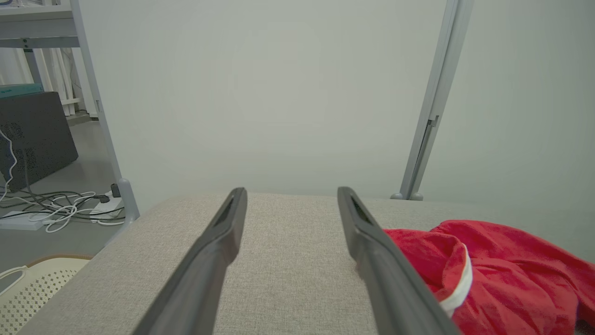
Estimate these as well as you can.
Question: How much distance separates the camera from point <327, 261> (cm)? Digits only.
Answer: 30.2

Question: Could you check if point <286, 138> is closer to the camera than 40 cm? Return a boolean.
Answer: false

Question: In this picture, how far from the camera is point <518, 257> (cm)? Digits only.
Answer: 25.8

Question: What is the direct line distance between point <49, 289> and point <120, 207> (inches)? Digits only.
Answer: 21.5

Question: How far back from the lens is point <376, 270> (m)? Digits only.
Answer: 0.068

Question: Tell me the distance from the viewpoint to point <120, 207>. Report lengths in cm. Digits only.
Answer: 104.3

